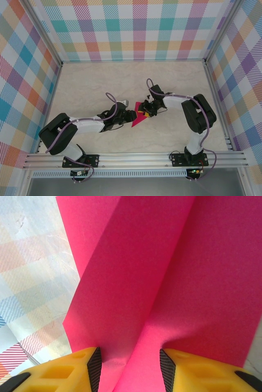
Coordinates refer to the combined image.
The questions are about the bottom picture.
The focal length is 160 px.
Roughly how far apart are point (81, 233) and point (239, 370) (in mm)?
93

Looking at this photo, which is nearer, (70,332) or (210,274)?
(210,274)

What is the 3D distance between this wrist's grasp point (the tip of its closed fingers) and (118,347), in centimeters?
1.0

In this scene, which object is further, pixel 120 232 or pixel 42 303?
pixel 42 303

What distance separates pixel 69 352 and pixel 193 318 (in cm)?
19.8

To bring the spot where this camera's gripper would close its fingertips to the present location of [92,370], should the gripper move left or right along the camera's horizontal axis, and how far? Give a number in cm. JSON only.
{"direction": "left", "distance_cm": 1.9}

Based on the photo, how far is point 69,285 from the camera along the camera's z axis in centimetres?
12.4

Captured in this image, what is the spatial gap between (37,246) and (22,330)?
350 millimetres

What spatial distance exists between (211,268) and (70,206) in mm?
71

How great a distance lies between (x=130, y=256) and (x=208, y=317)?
40mm

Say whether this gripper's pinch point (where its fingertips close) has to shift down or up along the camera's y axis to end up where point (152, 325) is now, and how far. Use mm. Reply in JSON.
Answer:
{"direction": "up", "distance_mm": 20}

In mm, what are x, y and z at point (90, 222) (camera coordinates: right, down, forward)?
(-18, -34, 74)

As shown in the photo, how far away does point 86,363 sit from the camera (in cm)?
7.0

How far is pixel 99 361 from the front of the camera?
0.292 feet

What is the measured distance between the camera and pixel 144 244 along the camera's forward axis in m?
0.062

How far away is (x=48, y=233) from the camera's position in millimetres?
107

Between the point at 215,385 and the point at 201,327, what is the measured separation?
0.022 metres

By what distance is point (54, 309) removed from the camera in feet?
0.564

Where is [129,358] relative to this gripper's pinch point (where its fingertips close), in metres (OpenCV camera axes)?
(-0.001, 0.004, 0.004)

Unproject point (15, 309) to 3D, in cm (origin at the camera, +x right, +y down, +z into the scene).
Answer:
(-22.2, 3.0, 31.3)

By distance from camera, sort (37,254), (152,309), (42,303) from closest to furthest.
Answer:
(152,309) → (37,254) → (42,303)

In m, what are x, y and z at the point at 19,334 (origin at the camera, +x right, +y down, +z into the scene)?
(-0.337, 0.124, 0.488)

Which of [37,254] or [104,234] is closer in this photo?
[104,234]

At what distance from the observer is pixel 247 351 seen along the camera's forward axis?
2.38 inches

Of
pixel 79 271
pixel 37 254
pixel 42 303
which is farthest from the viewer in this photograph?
pixel 42 303

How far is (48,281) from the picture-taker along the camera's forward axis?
146mm

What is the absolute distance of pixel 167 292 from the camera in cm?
6.8
